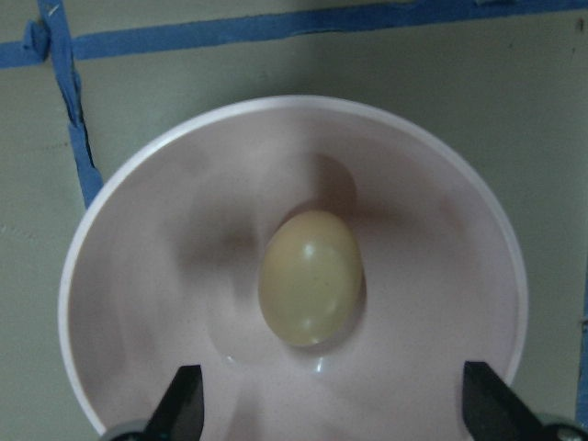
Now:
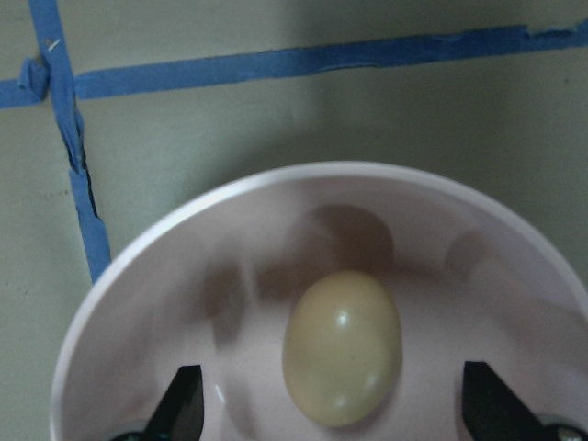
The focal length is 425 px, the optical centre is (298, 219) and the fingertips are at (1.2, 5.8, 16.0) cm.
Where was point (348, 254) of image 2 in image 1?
[318, 201]
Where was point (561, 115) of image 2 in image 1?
[506, 77]
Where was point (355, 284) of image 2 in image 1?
[321, 223]
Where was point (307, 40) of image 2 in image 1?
[279, 7]
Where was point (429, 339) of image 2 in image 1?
[389, 277]
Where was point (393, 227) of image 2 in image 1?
[356, 174]
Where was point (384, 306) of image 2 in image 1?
[346, 239]
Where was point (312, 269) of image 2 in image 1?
[287, 215]
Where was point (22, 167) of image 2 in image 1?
[26, 121]
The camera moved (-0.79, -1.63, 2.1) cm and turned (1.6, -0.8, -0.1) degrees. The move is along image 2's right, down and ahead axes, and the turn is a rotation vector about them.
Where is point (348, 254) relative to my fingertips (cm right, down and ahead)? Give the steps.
In image 1: (318, 201)
Lens distortion: small
With the camera's turn undone = (318, 201) rotated by (-1.6, 0.8, 0.1) degrees = (324, 213)
Parallax in y = 213 - 254 = -41 px
Pixels from centre = 213 - 219 = -6 px
Depth = (focal length × move down - pixels from centre × move ahead) / parallax = (425 × (-1.63) - (-6) × 2.1) / (-41) = (-692.75 - (-12.6)) / (-41) = -680.15 / (-41) = 16.6 cm
Right of the camera = (x - centre x) × depth / focal length = (348 - 298) × 16.6 / 425 = 2.0 cm
Down from the camera = (y - centre y) × depth / focal length = (254 - 219) × 16.6 / 425 = 1.4 cm
Offset = (right, down, depth) - fingertips = (2.0, 1.4, 16.6) - (1.2, 5.8, 16.0) = (0.8, -4.4, 0.6) cm
Would closing now pinch that exact spot? no
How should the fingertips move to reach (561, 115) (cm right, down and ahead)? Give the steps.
In image 1: (506, 77)
Lens distortion: small
With the camera's turn undone = (506, 77) rotated by (-1.6, 0.8, 0.1) degrees = (512, 90)
Parallax in x = 512 - 561 = -49 px
Pixels from centre = 512 - 298 = 214 px
Depth = (focal length × move right - pixels from centre × move ahead) / parallax = (425 × (-0.79) - 214 × 2.1) / (-49) = (-335.75 - 449.4) / (-49) = -785.15 / (-49) = 16.0 cm
Right of the camera = (x - centre x) × depth / focal length = (561 - 298) × 16.0 / 425 = 9.9 cm
Down from the camera = (y - centre y) × depth / focal length = (115 - 219) × 16.0 / 425 = -3.9 cm
Offset = (right, down, depth) - fingertips = (9.9, -3.9, 16.0) - (1.2, 5.8, 16.0) = (8.7, -9.7, 0.0) cm
Would closing now pinch that exact spot? no
